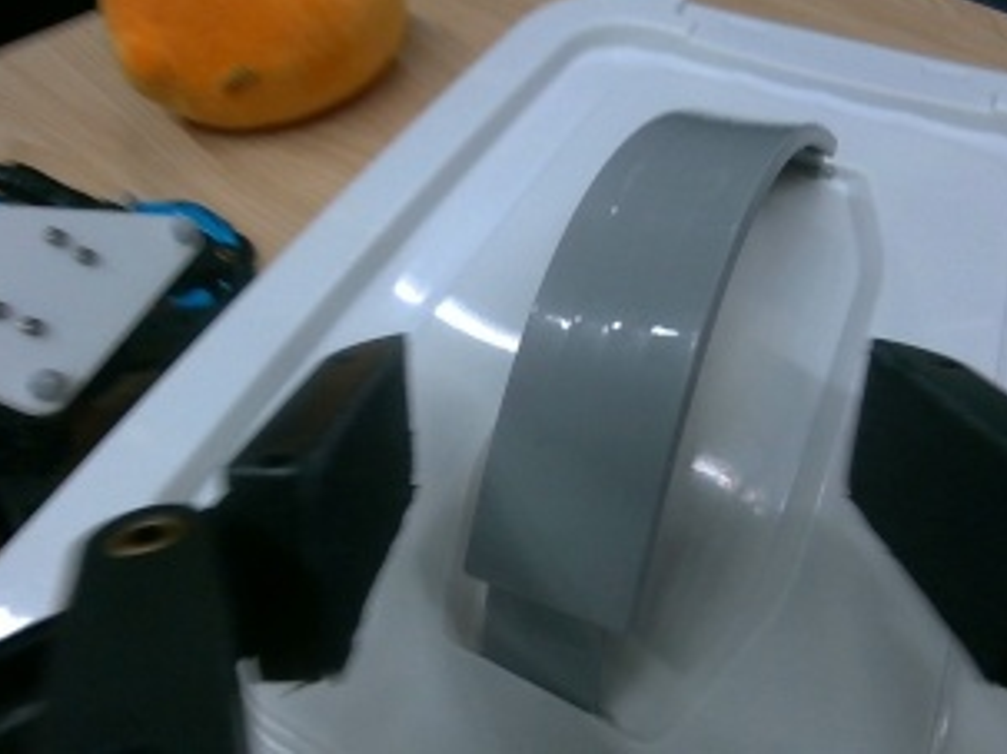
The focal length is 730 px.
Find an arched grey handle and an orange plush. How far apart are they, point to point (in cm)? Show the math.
Arched grey handle: at (589, 430), depth ≈ 9.6 cm
Orange plush: at (254, 38), depth ≈ 33.3 cm
Difference across the image ≈ 21.4 cm
Depth difference = 33.3 - 9.6 = 23.7 cm
Distance = √(difference across the image² + depth difference²) = √(21.4² + 23.7²) = 31.9 cm
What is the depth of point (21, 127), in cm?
39.4
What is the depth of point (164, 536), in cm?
6.6
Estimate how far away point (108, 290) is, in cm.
16.7
